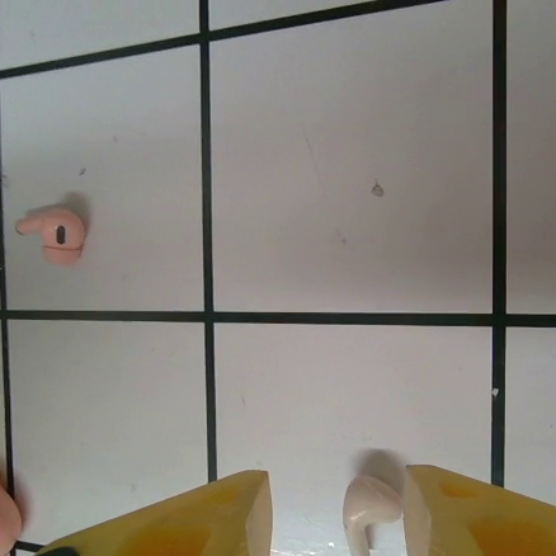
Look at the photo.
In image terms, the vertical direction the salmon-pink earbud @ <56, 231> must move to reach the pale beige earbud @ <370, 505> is down.
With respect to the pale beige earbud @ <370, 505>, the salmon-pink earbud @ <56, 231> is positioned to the left in the frame.
